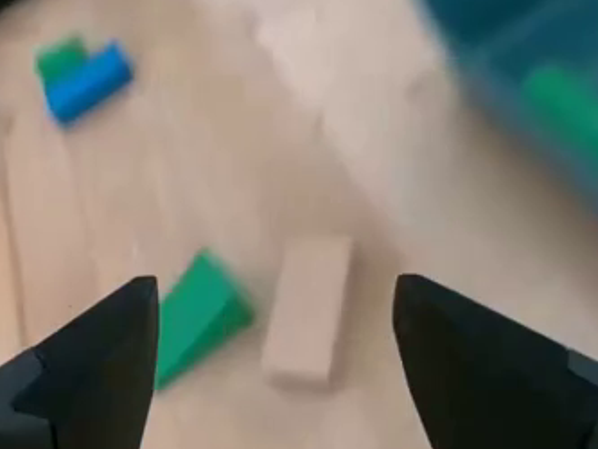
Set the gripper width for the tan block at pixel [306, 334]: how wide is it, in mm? 29
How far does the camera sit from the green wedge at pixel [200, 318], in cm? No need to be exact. 25
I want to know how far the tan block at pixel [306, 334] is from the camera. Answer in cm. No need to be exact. 23
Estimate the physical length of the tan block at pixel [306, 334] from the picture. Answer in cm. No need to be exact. 6
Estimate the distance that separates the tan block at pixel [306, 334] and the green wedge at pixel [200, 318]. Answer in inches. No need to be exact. 2
